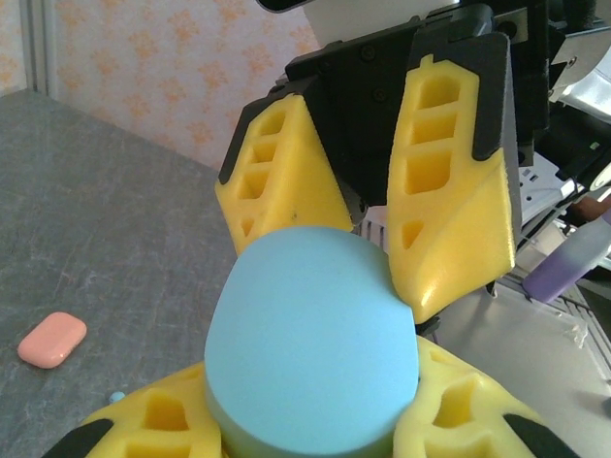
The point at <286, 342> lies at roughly 70 mm from the camera.
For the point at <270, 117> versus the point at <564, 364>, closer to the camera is the point at <270, 117>.
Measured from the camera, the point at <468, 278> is 89 mm away.
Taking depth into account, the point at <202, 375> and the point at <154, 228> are 552 mm apart.
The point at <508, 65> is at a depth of 94 mm.
